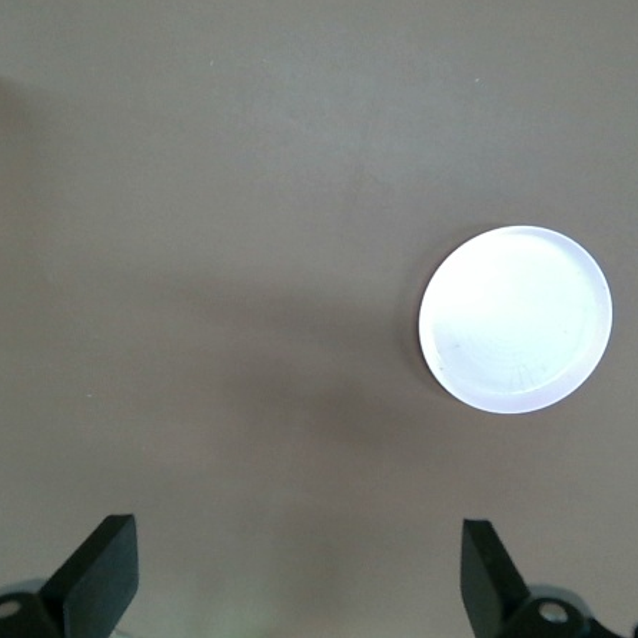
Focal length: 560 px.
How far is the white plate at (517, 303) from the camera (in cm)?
54.5
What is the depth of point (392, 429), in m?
0.580
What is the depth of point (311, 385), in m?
0.570
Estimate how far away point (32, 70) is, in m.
0.504
